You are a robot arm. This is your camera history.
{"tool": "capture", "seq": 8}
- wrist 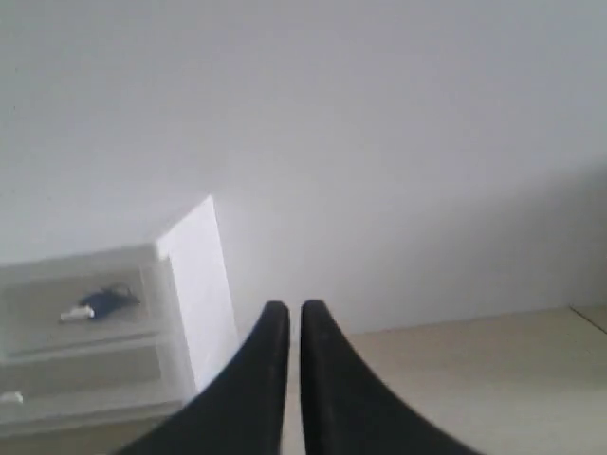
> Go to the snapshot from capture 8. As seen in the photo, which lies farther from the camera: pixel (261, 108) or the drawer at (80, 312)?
Pixel (261, 108)
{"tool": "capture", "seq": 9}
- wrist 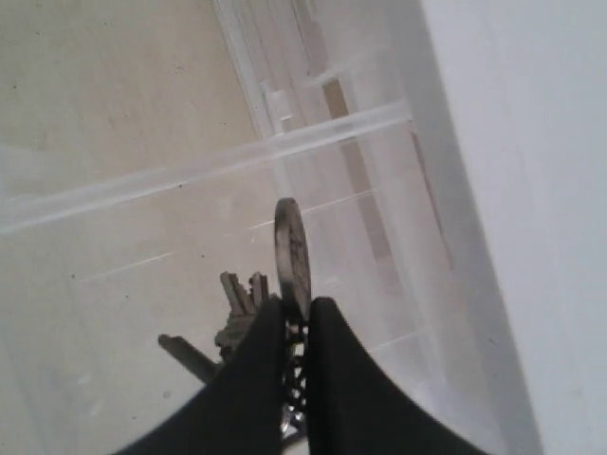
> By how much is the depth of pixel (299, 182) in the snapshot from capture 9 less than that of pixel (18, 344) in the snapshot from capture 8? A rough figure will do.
4 in
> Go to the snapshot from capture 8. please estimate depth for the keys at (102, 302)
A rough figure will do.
18 in
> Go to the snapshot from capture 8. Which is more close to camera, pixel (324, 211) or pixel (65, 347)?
Pixel (65, 347)
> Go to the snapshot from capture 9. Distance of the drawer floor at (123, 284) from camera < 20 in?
Yes
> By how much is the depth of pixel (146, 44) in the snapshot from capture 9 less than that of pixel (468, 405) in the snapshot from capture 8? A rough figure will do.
7 in
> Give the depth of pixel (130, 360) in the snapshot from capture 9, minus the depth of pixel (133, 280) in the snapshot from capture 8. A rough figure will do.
-5 in
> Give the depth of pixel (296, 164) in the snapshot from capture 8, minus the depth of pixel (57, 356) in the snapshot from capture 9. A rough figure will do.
13 in
